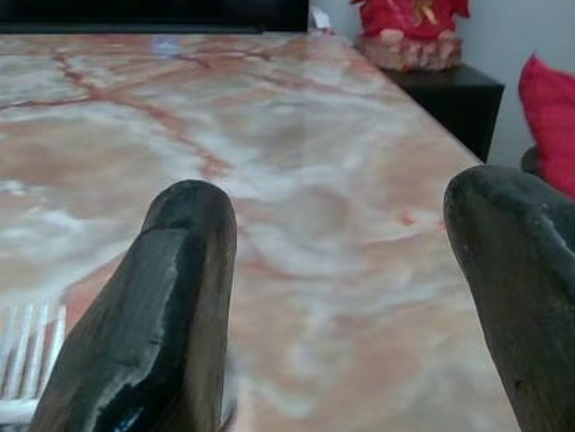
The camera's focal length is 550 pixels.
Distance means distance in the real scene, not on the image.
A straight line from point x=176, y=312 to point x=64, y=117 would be 44.7 cm long.
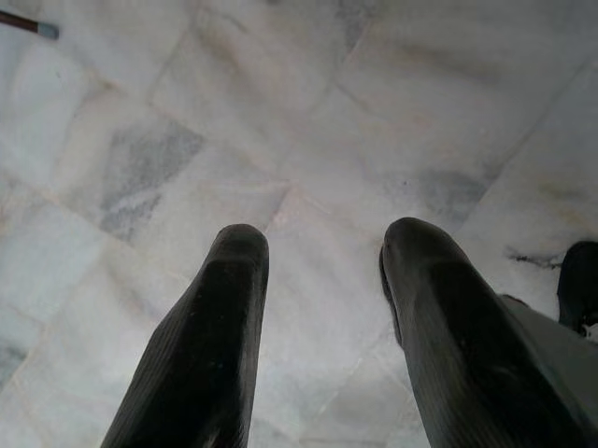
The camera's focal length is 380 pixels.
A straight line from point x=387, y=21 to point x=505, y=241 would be 42.1 cm long.
